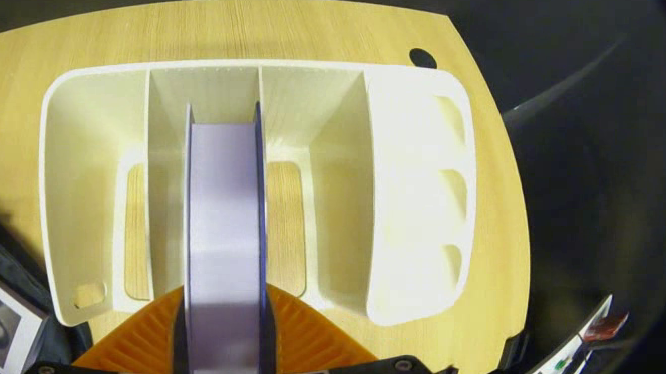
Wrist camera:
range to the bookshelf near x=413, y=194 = 0.248 metres
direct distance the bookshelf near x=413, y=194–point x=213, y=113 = 0.182 metres
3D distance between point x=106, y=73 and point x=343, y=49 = 0.367 metres
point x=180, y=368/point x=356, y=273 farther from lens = point x=356, y=273
